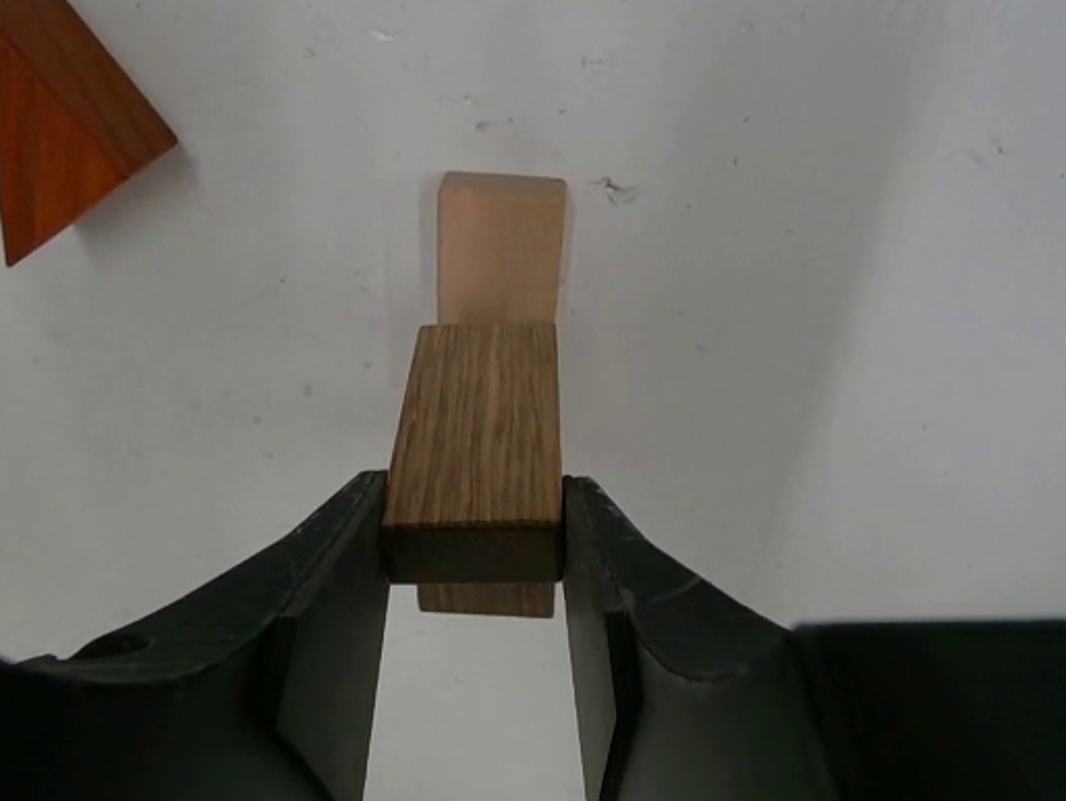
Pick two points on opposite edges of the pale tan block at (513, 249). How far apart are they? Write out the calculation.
Physical span ≈ 3.1 cm
Edges: (436, 249), (565, 249)
Apparent span = 565 − 436 = 129 px
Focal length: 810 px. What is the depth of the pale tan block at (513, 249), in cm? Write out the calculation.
Depth = focal length × physical span ÷ apparent span = 810 × 3.1 ÷ 129 = 19.5 cm
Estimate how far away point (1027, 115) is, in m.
0.182
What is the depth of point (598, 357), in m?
0.224
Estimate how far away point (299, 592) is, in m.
0.089
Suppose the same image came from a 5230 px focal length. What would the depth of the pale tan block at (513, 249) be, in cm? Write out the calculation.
Depth = focal length × physical span ÷ apparent span = 5230 × 3.1 ÷ 129 = 125.7 cm
